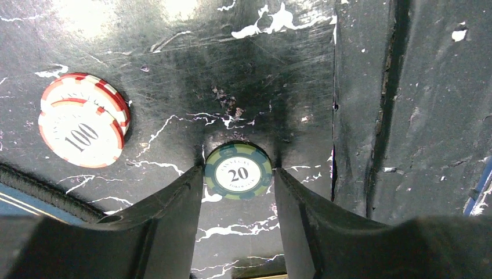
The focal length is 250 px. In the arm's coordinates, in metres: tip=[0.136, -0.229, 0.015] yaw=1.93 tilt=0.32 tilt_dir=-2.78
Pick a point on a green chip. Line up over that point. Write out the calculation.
Green chip: at (238, 167)
Where the gripper would land: (237, 171)
Error right in the image ≈ 0.001 m
Error up in the image ≈ 0.005 m
Image right, in the arm's axes = (cos(yaw), sin(yaw)) = (cos(1.93), sin(1.93)) = (-0.352, 0.936)
Image up, in the arm's axes = (-sin(yaw), cos(yaw)) = (-0.936, -0.352)
Move = error right × image right + error up × image up = 0.001 × (-0.352, 0.936) + 0.005 × (-0.936, -0.352) = (-0.005, -0.001) m
New position = tip + move = (0.136, -0.229) + (-0.005, -0.001) = (0.131, -0.230) m
Length of the move = √((-0.005)² + (-0.001)²) = 0.005 m
Lined up already (within 0.02 m)? 0.005 < 0.02, so yes
